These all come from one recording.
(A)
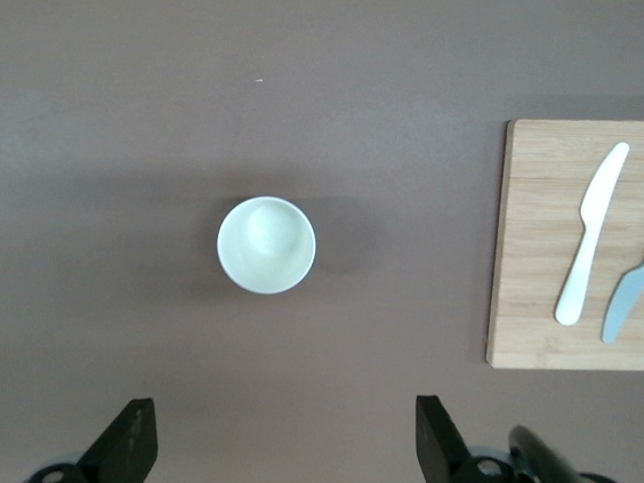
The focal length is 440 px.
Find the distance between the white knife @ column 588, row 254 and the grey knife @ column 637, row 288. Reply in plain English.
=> The distance of the white knife @ column 588, row 254 from the grey knife @ column 637, row 288 is about 61 mm.
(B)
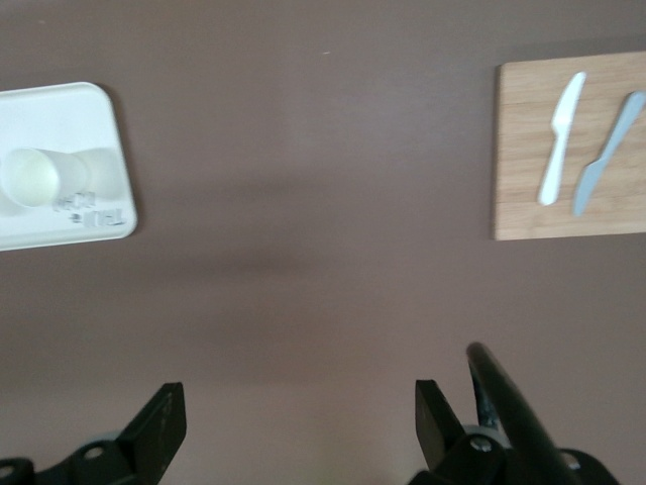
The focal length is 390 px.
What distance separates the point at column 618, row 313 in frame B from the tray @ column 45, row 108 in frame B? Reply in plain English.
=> The segment joining the point at column 618, row 313 in frame B and the tray @ column 45, row 108 in frame B has a length of 898 mm.
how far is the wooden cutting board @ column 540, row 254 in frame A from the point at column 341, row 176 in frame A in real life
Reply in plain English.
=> Measured point to point, the point at column 341, row 176 in frame A and the wooden cutting board @ column 540, row 254 in frame A are 199 mm apart.
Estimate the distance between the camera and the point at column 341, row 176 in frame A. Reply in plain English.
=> The camera is separated from the point at column 341, row 176 in frame A by 413 mm.
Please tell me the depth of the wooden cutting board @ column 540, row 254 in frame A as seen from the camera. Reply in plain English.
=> Relative to the camera, the wooden cutting board @ column 540, row 254 in frame A sits at a depth of 413 mm.
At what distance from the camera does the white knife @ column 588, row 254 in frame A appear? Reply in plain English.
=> The depth of the white knife @ column 588, row 254 in frame A is 410 mm.
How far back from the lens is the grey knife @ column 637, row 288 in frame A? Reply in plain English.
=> The camera sees the grey knife @ column 637, row 288 in frame A at a depth of 418 mm.
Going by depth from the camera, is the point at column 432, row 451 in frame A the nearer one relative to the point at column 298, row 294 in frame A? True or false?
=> True.
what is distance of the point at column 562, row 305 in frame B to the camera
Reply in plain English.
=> The image puts the point at column 562, row 305 in frame B at a depth of 593 mm.
